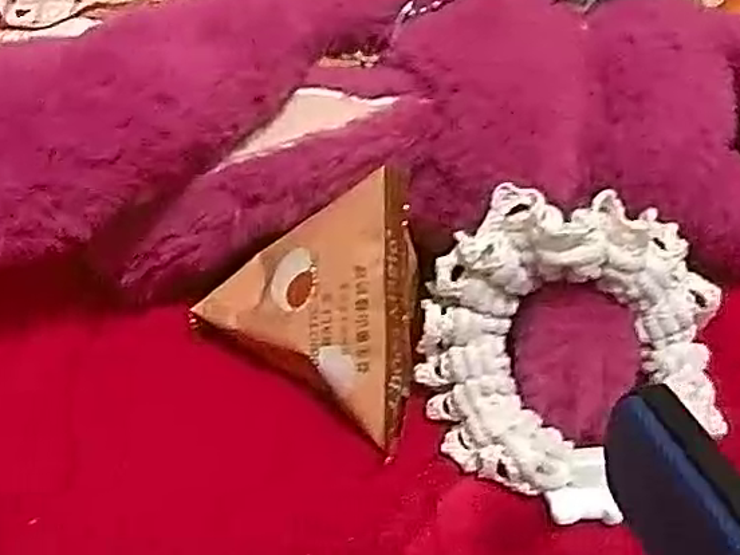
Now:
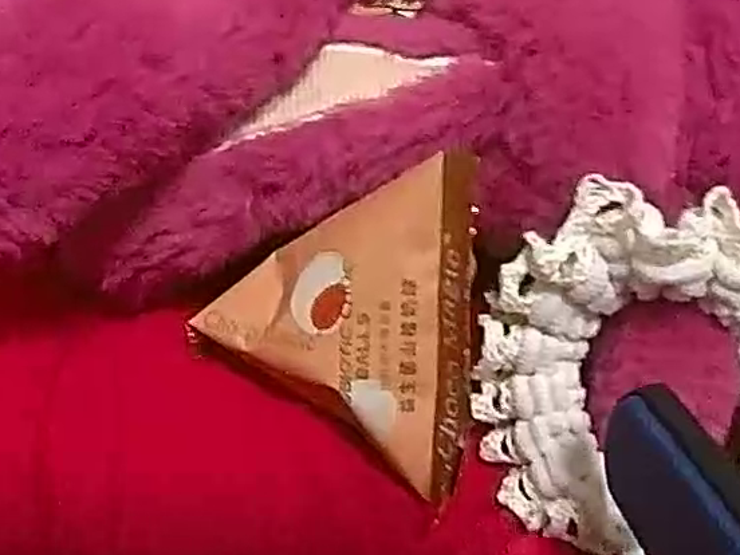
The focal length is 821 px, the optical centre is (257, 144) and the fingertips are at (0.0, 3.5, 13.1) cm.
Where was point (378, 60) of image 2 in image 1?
[339, 100]
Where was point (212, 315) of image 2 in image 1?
[209, 303]
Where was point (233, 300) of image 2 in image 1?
[226, 290]
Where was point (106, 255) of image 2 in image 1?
[126, 255]
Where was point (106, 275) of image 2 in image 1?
[125, 272]
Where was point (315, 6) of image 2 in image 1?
[288, 60]
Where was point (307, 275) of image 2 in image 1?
[283, 266]
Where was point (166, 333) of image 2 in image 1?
[172, 318]
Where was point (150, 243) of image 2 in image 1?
[161, 245]
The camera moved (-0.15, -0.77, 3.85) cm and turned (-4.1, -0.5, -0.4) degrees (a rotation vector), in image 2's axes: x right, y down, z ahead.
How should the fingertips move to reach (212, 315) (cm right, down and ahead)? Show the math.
In image 1: (209, 303)
Lens distortion: small
With the camera's turn undone = (209, 303) rotated by (4.1, 0.5, 0.4) degrees = (216, 242)
Disparity in y = 242 − 315 = -73 px
Pixels from centre = 242 − 144 = 98 px
Depth = (focal length × move down − pixels from centre × move ahead) ÷ disparity = (821 × (-0.77) − 98 × 3.85) ÷ (-73) = (-632.17 − 377.3) ÷ (-73) = -1009.47 ÷ (-73) = 13.8 cm
Right of the camera = (x − centre x) × depth ÷ focal length = (212 − 257) × 13.8 ÷ 821 = -0.8 cm
Down from the camera = (y − centre y) × depth ÷ focal length = (315 − 144) × 13.8 ÷ 821 = 2.9 cm
From the fingertips = (right, down, depth) − fingertips = (-0.8, 2.9, 13.8) − (0.0, 3.5, 13.1) = (-0.8, -0.6, 0.7) cm
If I closed now, would that point be between the fingertips? maybe
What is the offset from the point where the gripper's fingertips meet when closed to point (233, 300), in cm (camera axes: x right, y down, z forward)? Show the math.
In image 1: (226, 290)
Lens distortion: small
With the camera's turn undone = (226, 290) rotated by (4.1, 0.5, 0.4) degrees = (233, 230)
Disparity in y = 230 − 300 = -70 px
Pixels from centre = 230 − 144 = 86 px
Depth = (focal length × move down − pixels from centre × move ahead) ÷ disparity = (821 × (-0.77) − 86 × 3.85) ÷ (-70) = (-632.17 − 331.1) ÷ (-70) = -963.27 ÷ (-70) = 13.8 cm
Right of the camera = (x − centre x) × depth ÷ focal length = (233 − 257) × 13.8 ÷ 821 = -0.4 cm
Down from the camera = (y − centre y) × depth ÷ focal length = (300 − 144) × 13.8 ÷ 821 = 2.6 cm
From the fingertips = (right, down, depth) − fingertips = (-0.4, 2.6, 13.8) − (0.0, 3.5, 13.1) = (-0.4, -0.9, 0.7) cm
If I closed now, would that point be between the fingertips? maybe
